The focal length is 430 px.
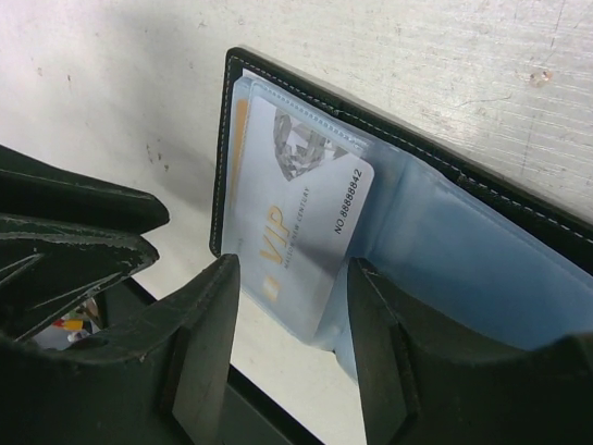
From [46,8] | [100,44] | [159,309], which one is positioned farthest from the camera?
[46,8]

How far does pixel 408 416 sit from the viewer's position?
0.071m

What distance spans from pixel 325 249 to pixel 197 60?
101 millimetres

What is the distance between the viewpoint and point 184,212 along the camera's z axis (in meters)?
0.237

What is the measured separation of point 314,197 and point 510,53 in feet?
0.233

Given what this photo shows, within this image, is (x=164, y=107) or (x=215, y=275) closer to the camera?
(x=215, y=275)

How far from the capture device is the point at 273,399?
243mm

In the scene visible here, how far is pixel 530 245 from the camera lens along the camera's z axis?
107 mm

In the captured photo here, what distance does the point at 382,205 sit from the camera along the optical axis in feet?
0.434

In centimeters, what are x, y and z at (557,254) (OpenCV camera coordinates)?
(6.4, 0.8, 10.4)

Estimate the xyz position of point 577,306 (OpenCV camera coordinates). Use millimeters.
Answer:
(69, 21, 104)

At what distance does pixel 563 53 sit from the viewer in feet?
0.303

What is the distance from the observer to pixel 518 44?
0.098 meters

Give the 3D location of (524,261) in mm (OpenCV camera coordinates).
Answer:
(59, 10, 109)

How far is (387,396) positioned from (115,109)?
0.230 metres

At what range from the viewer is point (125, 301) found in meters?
0.358

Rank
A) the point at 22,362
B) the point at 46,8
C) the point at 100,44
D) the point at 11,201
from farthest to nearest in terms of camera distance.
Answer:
the point at 46,8, the point at 100,44, the point at 11,201, the point at 22,362

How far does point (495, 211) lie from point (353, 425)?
133mm

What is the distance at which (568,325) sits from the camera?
0.106 meters

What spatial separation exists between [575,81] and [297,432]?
0.719ft

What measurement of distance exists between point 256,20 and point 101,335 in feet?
0.393

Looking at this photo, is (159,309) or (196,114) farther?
(196,114)

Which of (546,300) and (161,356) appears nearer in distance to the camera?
(161,356)
